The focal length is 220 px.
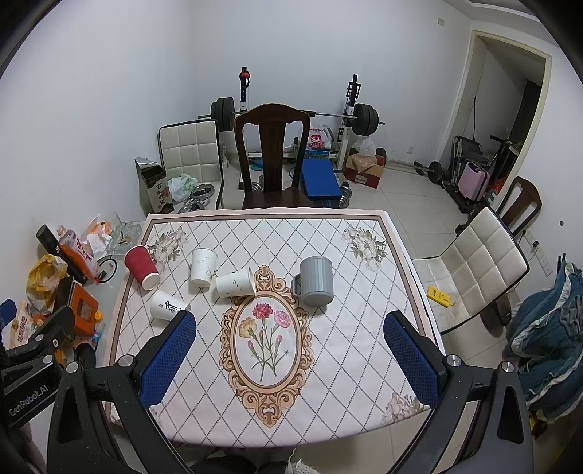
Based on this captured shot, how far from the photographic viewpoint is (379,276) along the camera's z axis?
619 mm

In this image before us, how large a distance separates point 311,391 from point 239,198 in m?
1.772

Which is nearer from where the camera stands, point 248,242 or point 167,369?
point 167,369

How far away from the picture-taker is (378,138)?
2279 millimetres

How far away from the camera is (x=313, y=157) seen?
1998 millimetres

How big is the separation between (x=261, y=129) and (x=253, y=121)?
6.5cm

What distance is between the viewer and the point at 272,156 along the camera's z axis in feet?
4.002

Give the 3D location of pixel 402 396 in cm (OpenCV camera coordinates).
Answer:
(26.8, 35.2, 39.7)

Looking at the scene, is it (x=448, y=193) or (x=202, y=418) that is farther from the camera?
(x=448, y=193)

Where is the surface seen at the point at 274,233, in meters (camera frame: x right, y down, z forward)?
(-0.047, -0.046, 0.702)

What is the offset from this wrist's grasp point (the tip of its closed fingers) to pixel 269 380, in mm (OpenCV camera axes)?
(-44, 251, 298)

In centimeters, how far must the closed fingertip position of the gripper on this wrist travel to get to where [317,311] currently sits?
43.7

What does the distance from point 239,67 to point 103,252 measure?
195.5cm

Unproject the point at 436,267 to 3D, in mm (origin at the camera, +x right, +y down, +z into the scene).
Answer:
(784, 101, 1013)

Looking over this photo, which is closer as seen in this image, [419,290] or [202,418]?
[202,418]

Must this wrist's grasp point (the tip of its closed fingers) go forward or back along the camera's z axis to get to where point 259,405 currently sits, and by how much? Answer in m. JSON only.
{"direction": "forward", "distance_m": 0.259}

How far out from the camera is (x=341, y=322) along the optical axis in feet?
1.730

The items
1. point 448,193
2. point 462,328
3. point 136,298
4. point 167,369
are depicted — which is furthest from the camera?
point 448,193

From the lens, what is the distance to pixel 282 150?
1.203 metres

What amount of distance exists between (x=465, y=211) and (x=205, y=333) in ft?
9.545

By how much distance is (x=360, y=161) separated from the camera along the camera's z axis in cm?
200.3

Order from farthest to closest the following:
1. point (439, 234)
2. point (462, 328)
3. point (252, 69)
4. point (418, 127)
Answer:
point (418, 127) > point (439, 234) > point (252, 69) > point (462, 328)

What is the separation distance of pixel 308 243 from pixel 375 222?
274mm

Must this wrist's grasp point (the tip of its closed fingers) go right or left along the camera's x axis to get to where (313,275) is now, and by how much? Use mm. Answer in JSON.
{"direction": "right", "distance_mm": 53}

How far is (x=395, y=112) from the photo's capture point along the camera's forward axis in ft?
6.572

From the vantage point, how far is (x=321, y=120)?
2091 mm

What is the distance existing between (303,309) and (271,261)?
16.7 centimetres
